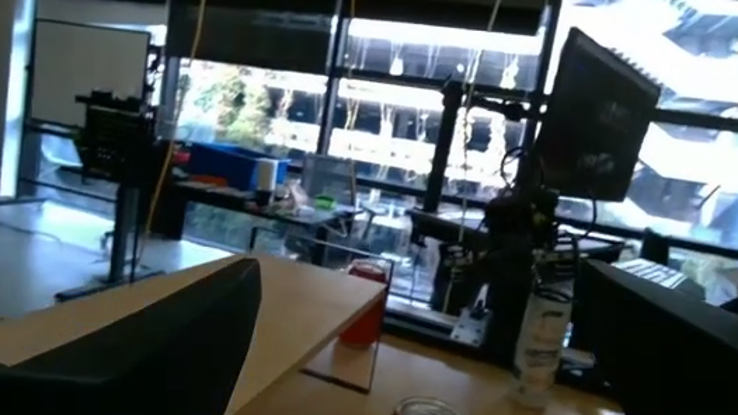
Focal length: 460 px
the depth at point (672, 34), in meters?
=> about 2.918 m
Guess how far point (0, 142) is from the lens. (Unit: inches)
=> about 147.2 in
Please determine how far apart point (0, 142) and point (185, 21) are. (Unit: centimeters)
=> about 183.9 cm
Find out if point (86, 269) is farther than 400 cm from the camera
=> no
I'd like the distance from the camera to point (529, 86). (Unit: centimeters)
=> about 320.5 cm
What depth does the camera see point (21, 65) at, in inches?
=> about 145.8 in
